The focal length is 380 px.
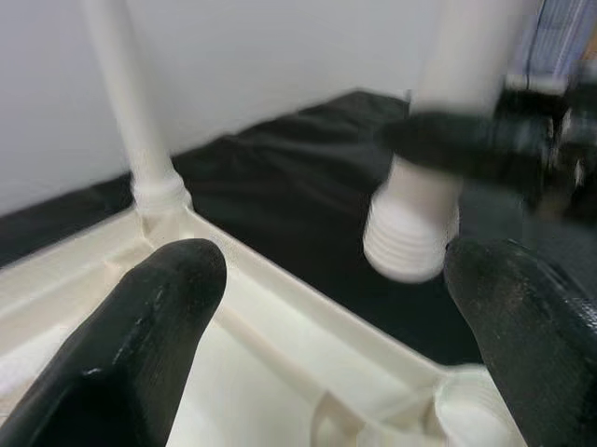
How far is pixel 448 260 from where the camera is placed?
102mm

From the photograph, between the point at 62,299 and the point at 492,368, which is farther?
the point at 62,299

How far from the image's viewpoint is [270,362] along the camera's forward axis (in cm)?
24.0

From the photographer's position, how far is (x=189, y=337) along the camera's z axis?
78 millimetres

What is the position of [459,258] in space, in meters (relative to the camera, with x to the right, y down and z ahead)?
(0.041, 0.009, 0.095)

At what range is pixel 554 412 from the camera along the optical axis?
0.063 meters

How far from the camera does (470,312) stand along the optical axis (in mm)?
89

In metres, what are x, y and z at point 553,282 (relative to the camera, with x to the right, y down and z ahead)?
(0.047, 0.011, 0.069)

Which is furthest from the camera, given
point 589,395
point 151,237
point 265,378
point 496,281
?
point 151,237

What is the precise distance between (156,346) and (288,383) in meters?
0.182

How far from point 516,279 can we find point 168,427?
0.234 feet

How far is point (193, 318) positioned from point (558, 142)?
0.109 m

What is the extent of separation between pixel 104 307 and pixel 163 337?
12mm

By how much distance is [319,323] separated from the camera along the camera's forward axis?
0.264 m

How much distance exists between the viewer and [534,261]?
0.244 feet

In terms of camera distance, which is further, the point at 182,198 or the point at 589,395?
the point at 182,198

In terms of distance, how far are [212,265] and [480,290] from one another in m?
0.063

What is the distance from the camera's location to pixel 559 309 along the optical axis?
0.210 feet

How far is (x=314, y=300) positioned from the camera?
26.6 centimetres

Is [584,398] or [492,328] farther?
[492,328]

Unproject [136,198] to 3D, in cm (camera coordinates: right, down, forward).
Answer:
(-13.3, -1.9, 31.1)

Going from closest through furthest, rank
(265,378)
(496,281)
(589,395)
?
1. (589,395)
2. (496,281)
3. (265,378)
